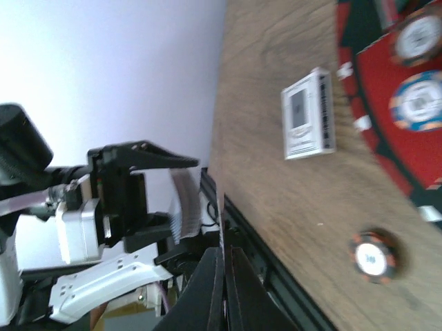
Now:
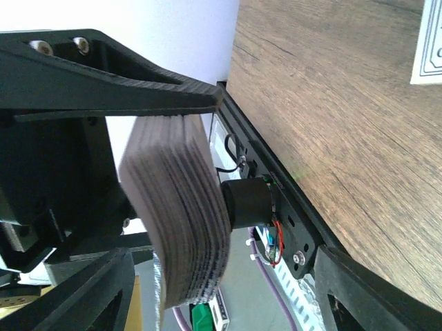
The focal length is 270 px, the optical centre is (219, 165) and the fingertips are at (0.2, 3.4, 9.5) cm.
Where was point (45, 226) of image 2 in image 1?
[118, 226]
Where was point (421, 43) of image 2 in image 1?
[286, 140]
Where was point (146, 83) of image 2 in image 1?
[171, 157]
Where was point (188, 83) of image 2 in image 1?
[186, 157]
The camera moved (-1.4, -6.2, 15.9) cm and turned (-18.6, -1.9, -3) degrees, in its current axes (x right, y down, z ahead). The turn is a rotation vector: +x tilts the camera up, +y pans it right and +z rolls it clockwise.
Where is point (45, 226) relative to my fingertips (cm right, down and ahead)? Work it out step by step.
In image 1: (118, 226)
Lens distortion: small
Without the rotation = (118, 226) rotated by (18.6, 1.9, 3) degrees = (129, 132)
Disparity in y = 132 - 226 = -94 px
Pixels from centre = 132 - 165 = -33 px
Depth = (focal length * move down - pixels from centre * move ahead) / disparity = (270 * (-6.2) - (-33) * 15.9) / (-94) = (-1674 - (-524.7)) / (-94) = -1149.3 / (-94) = 12.2 cm
Right of the camera = (x - centre x) * depth / focal length = (45 - 219) * 12.2 / 270 = -7.9 cm
Down from the camera = (y - centre y) * depth / focal length = (226 - 165) * 12.2 / 270 = 2.8 cm
Offset = (right, down, depth) - fingertips = (-7.9, 2.8, 12.2) - (0.2, 3.4, 9.5) = (-8.1, -0.6, 2.7) cm
Between the fingers? no
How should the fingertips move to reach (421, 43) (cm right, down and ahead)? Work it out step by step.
In image 1: (286, 140)
Lens distortion: small
Without the rotation = (286, 140) rotated by (18.6, 1.9, 3) degrees = (306, 49)
Disparity in x = 306 - 421 = -115 px
Pixels from centre = 306 - 219 = 87 px
Depth = (focal length * move right - pixels from centre * move ahead) / disparity = (270 * (-1.4) - 87 * 15.9) / (-115) = (-378 - 1383.3) / (-115) = -1761.3 / (-115) = 15.3 cm
Right of the camera ~ 11.6 cm
Down from the camera ~ -7.0 cm
Offset = (right, down, depth) - fingertips = (11.6, -7.0, 15.3) - (0.2, 3.4, 9.5) = (11.4, -10.4, 5.8) cm
Between the fingers? no
